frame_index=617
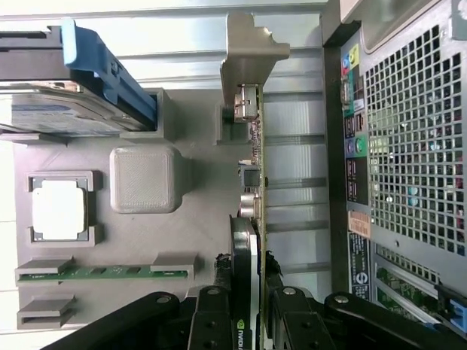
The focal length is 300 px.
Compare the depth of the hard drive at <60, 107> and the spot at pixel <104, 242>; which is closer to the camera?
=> hard drive at <60, 107>
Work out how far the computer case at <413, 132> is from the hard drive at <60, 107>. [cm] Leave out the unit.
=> 19.2
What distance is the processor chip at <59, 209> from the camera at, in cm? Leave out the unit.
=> 24.6
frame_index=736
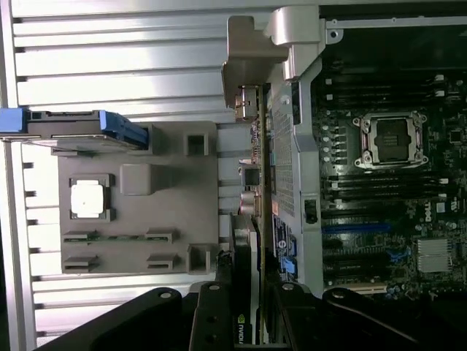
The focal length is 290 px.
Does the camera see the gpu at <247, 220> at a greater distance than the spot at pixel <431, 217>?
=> No
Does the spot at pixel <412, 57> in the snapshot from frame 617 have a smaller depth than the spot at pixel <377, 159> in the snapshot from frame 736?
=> Yes
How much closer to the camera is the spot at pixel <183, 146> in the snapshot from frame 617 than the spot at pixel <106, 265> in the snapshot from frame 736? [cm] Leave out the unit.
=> 13.3
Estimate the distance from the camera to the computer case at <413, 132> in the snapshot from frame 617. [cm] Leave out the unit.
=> 16.8
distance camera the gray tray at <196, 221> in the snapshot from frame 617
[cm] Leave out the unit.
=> 26.7
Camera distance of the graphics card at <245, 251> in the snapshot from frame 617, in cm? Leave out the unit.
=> 13.4
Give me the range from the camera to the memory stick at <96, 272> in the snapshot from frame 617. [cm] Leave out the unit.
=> 24.8
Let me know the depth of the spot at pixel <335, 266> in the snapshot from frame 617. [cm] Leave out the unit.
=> 26.4
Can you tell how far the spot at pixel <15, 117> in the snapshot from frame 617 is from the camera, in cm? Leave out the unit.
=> 17.2
